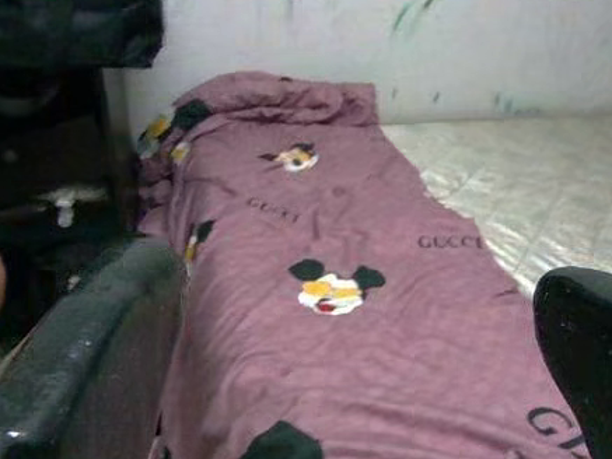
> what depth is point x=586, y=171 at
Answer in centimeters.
125.7 centimeters
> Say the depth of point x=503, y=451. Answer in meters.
0.543 meters
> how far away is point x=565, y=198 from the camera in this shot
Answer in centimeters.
112.2 centimeters
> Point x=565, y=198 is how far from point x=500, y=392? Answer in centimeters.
63.5 centimeters
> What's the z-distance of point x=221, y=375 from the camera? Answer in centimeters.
67.8 centimeters
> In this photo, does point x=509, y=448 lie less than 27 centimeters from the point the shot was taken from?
No
